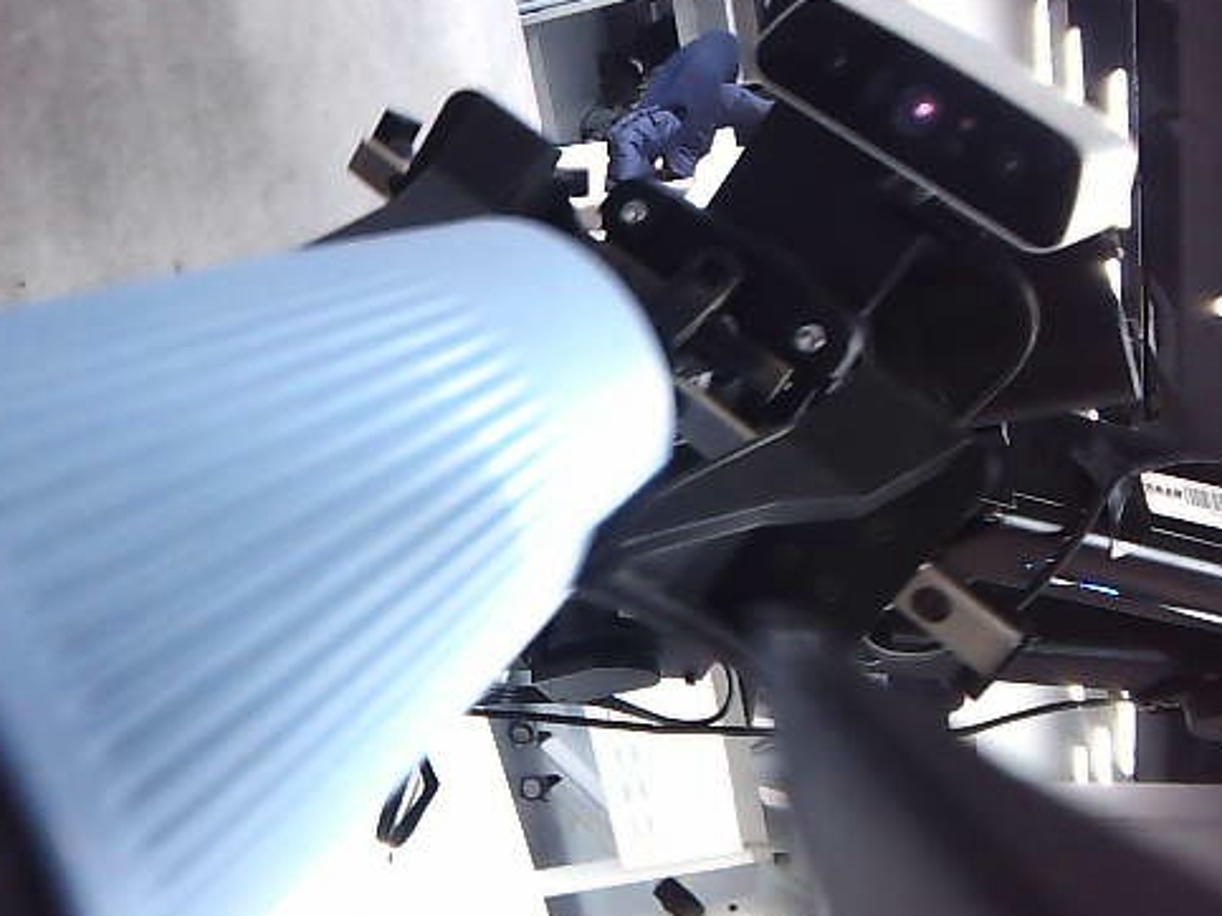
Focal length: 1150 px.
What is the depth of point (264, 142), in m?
0.479
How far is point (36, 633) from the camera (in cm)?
8.7
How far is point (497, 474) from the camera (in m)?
0.132
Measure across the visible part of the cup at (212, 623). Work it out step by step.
Physical size ≈ 6.2 cm
Opposite edges: (147, 282), (269, 913)
Size in pixels = √((269 - 147)² + (913 - 282)²) = 643 px
